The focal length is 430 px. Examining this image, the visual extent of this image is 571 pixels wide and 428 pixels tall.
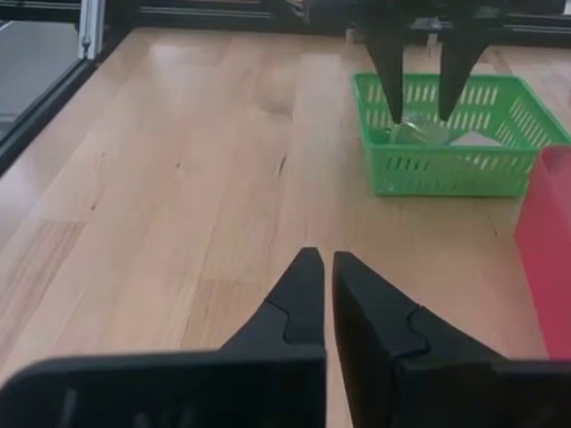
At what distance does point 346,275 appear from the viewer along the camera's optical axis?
0.289 ft

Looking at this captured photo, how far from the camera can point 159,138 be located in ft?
1.299

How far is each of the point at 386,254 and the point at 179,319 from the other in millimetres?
143

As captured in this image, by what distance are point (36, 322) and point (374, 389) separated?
0.244m

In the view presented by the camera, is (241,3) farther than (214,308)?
Yes

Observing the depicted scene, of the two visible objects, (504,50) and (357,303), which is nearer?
(357,303)

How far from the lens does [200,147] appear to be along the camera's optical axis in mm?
386

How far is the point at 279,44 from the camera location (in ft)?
1.797

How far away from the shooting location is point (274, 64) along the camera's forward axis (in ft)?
1.662

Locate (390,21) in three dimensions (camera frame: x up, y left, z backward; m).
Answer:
(0.135, -0.074, -0.293)

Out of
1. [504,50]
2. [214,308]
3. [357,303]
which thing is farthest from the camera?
[504,50]

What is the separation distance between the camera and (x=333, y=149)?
38.4cm

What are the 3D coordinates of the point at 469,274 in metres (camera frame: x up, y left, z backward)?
(-0.040, -0.124, -0.283)

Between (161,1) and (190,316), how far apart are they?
1.680 feet

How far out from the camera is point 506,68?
50.8cm

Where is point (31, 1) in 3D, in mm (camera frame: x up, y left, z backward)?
(289, 347, -583)

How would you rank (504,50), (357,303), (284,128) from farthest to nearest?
1. (504,50)
2. (284,128)
3. (357,303)

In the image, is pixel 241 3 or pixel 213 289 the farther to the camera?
pixel 241 3

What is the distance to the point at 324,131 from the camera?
40.5 centimetres

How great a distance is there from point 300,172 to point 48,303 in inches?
8.05

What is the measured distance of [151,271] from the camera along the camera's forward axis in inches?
11.14

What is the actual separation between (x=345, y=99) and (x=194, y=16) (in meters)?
0.270
